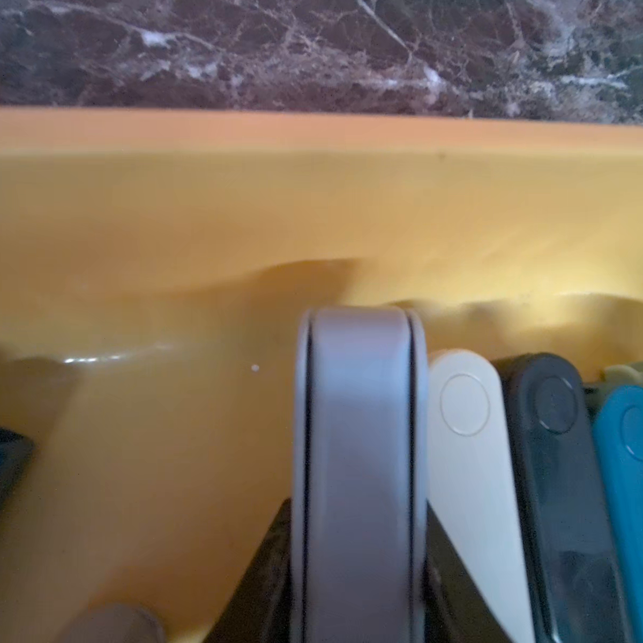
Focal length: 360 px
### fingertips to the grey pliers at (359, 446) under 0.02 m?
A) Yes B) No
B

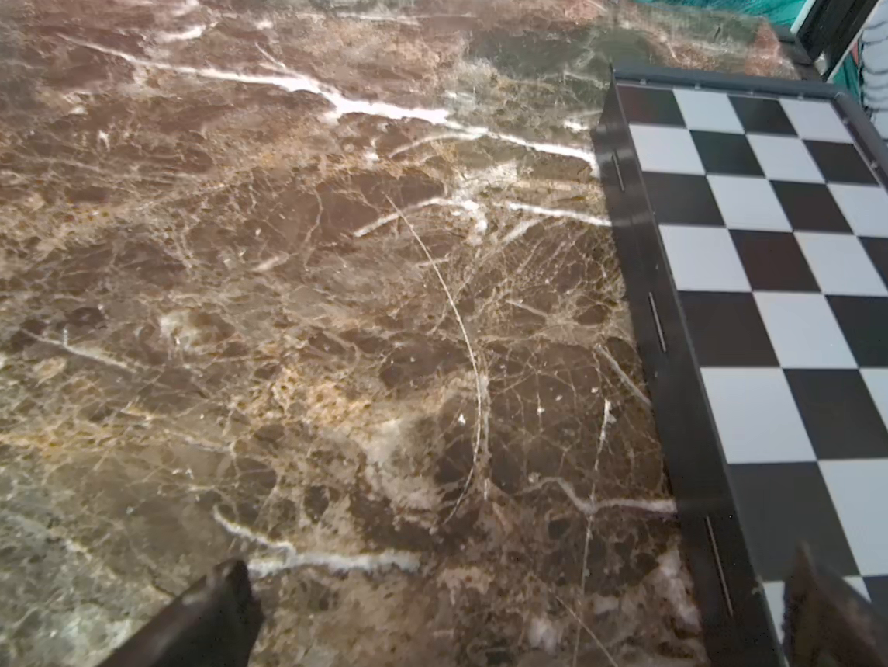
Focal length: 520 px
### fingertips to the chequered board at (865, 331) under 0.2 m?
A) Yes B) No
A

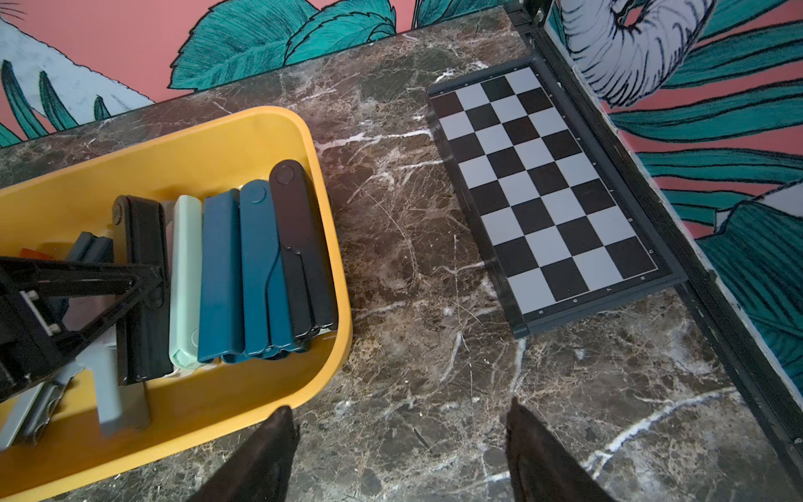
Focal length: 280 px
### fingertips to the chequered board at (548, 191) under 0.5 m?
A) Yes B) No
A

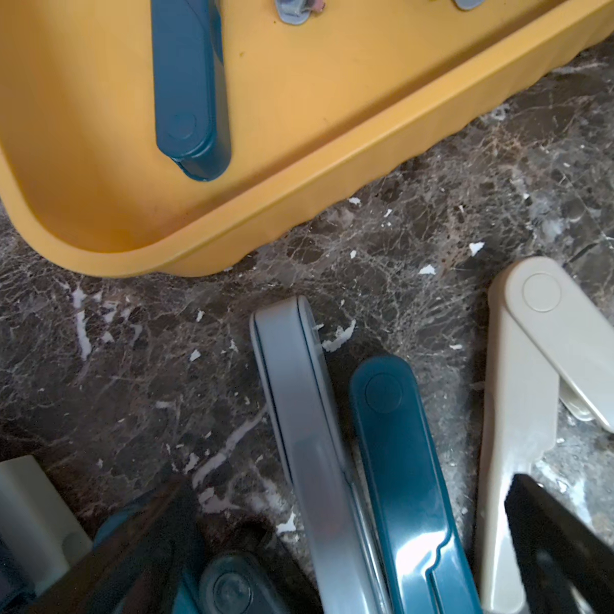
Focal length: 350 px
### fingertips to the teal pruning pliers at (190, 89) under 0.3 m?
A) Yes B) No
A

